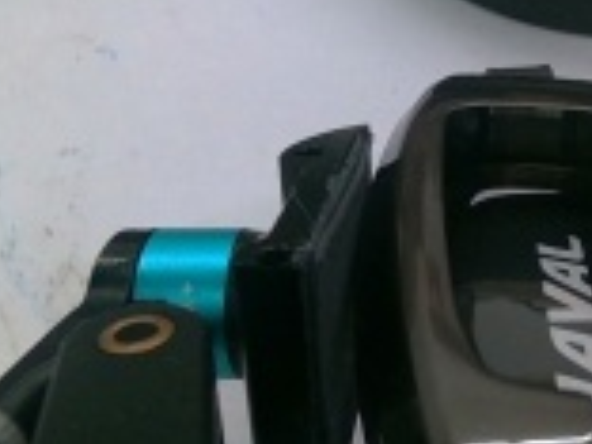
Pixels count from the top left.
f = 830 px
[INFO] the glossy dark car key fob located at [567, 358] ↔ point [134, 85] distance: 16.5 cm
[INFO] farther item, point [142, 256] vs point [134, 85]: Point [134, 85]
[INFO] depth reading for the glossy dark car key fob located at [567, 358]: 8.6 cm
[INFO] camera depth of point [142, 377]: 6.8 cm
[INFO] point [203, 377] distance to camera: 6.7 cm
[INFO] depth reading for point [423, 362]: 8.3 cm
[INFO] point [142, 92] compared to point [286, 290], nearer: Point [286, 290]
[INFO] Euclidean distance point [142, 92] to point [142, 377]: 16.6 cm
